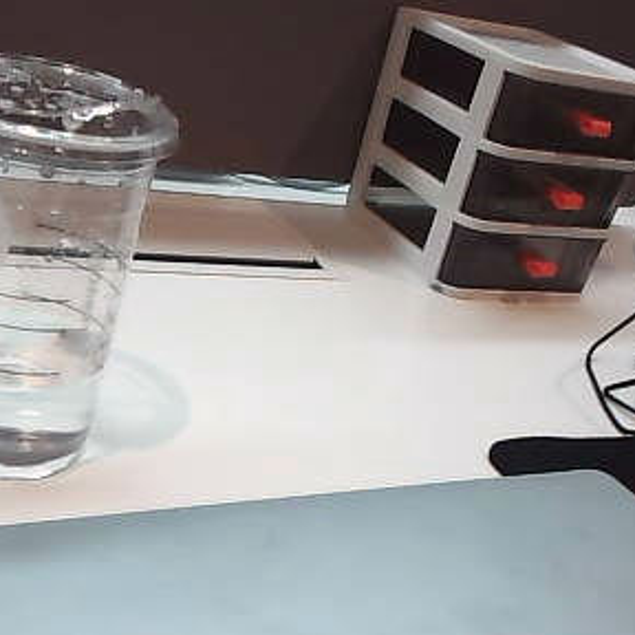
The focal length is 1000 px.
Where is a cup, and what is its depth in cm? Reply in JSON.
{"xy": [42, 151], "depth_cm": 32.1}
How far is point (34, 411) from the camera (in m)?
0.382
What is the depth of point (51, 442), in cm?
39.7
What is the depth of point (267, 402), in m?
0.502
